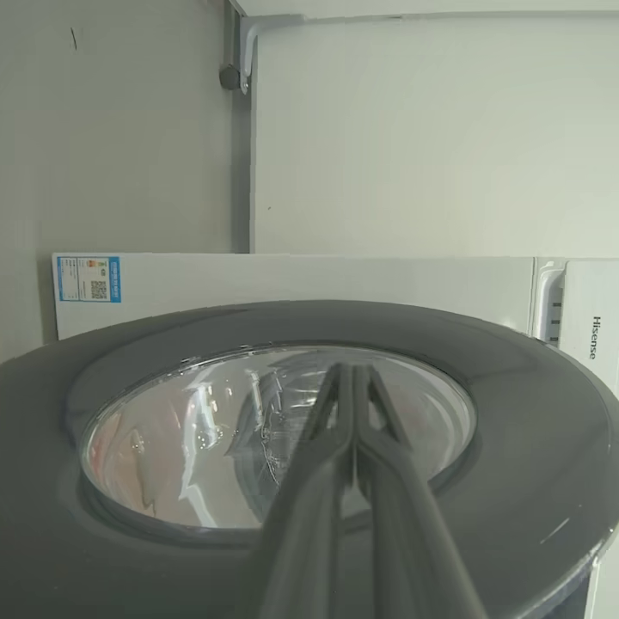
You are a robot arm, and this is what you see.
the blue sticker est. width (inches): 3
